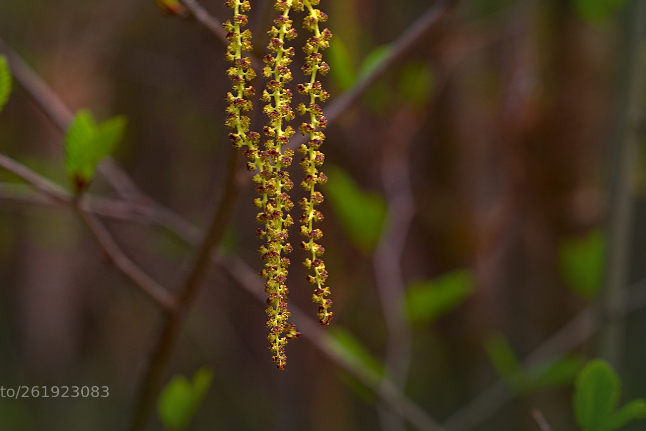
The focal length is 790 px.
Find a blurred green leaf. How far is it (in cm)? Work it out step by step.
Location: (355, 208)
Edges: (329, 166), (376, 242)
Apparent size = sqrt((376 - 329)^2 + (242 - 166)^2) = 89 px
Physical size: about 2.2 cm
Distance = focal length * physical size / apparent size = 790 * 2.2 / 89 = 19.5 cm
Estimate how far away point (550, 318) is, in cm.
25.1
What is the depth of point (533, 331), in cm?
25.3
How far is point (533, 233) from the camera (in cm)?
25.4
